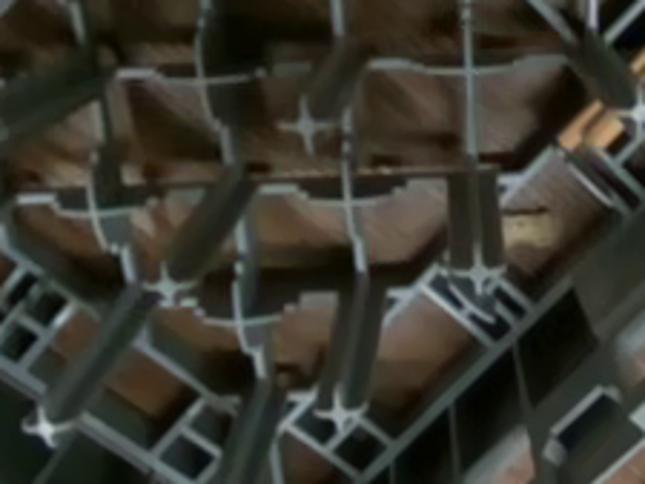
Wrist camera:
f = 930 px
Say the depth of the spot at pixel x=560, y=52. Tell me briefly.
Along the camera's viewing axis, the spot at pixel x=560, y=52 is 273 millimetres out.

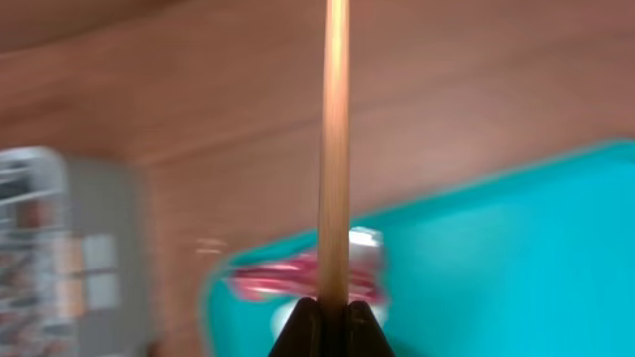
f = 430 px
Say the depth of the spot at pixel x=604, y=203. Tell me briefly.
Along the camera's viewing axis, the spot at pixel x=604, y=203 is 345 millimetres out.

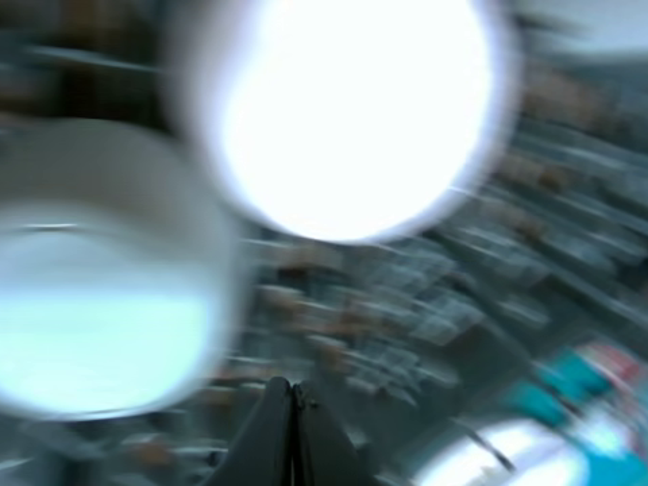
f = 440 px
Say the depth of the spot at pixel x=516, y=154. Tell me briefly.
Along the camera's viewing axis, the spot at pixel x=516, y=154 is 275 millimetres out.

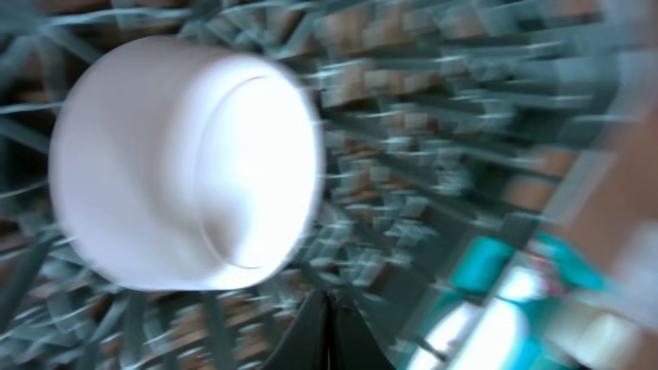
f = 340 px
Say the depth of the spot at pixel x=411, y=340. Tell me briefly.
Along the camera's viewing axis, the spot at pixel x=411, y=340 is 280 millimetres out.

